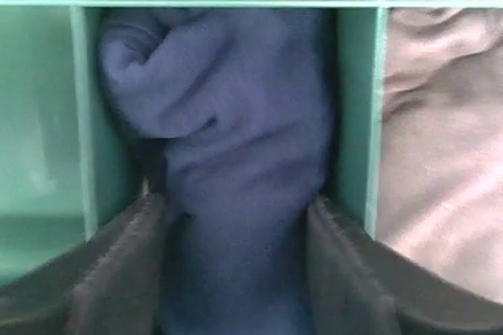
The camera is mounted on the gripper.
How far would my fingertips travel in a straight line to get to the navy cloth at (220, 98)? roughly 4.0 cm
